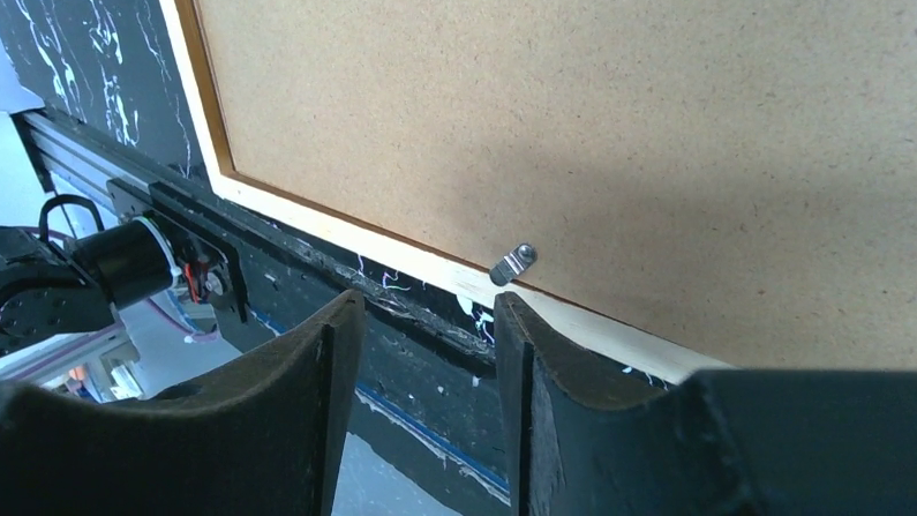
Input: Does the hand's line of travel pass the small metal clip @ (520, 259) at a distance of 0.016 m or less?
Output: Nope
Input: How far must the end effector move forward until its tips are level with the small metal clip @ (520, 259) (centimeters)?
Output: 2.1 cm
